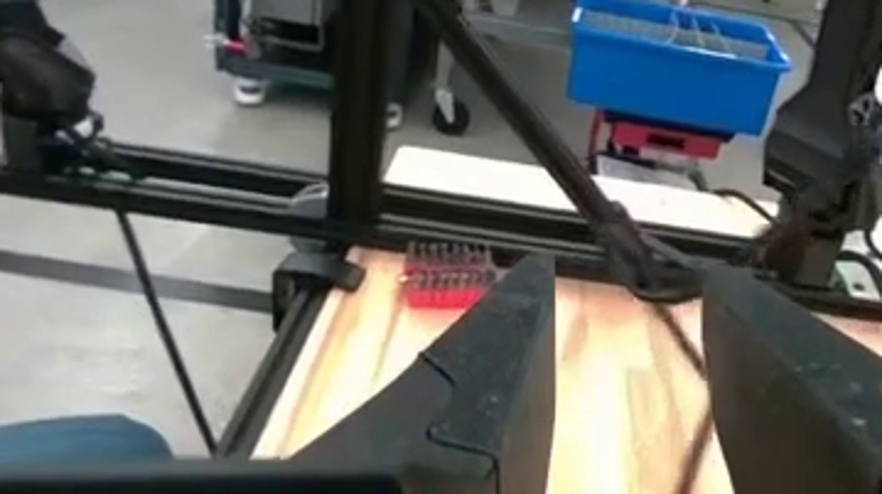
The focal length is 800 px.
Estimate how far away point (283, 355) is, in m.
0.492
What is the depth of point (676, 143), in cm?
214.7
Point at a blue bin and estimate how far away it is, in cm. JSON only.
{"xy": [671, 65], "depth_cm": 197.9}
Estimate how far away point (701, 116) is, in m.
2.034
